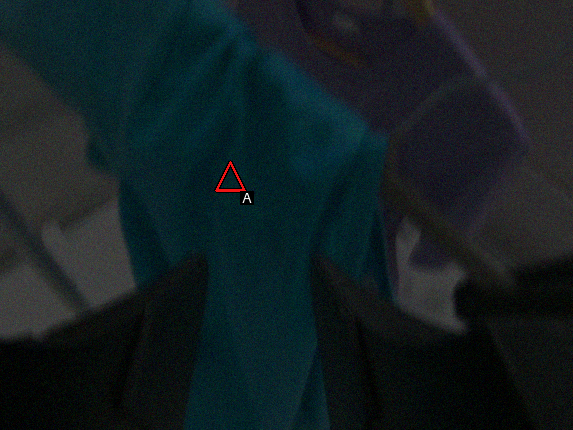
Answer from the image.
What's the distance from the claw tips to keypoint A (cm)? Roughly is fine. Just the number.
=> 4
